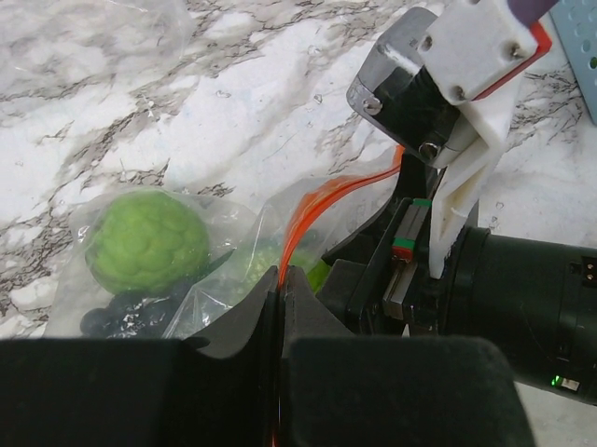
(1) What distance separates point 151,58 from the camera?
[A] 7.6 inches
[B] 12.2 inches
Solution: B
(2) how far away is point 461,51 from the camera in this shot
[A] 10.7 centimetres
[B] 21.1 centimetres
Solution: A
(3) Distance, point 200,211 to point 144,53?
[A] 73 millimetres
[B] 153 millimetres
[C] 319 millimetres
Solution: B
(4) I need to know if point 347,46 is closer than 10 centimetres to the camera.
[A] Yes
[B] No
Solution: B
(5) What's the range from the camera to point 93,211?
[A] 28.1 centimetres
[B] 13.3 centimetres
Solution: A
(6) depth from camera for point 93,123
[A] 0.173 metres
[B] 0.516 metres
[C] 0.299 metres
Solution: C
